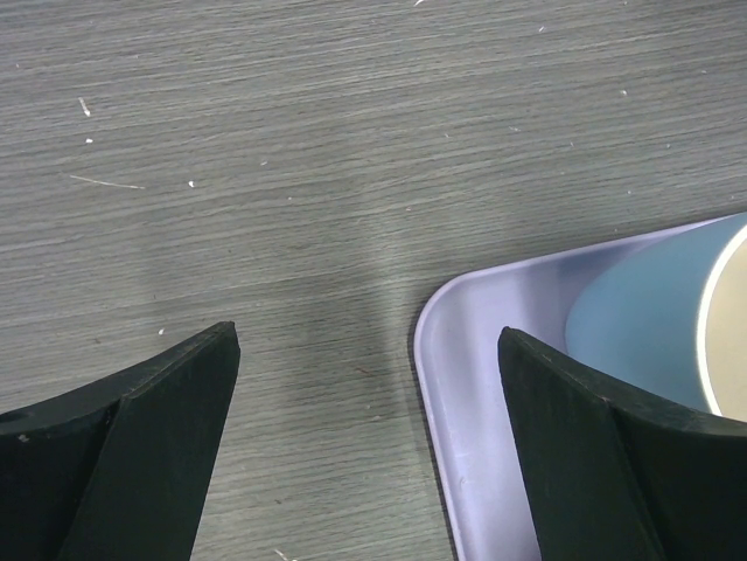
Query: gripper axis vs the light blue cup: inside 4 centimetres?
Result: No.
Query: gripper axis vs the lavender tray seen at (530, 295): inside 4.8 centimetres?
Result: No.
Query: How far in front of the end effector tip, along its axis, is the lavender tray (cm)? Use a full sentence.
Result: Counting only the direction the gripper points, the lavender tray is ahead of the jaw tips by 5.3 centimetres.
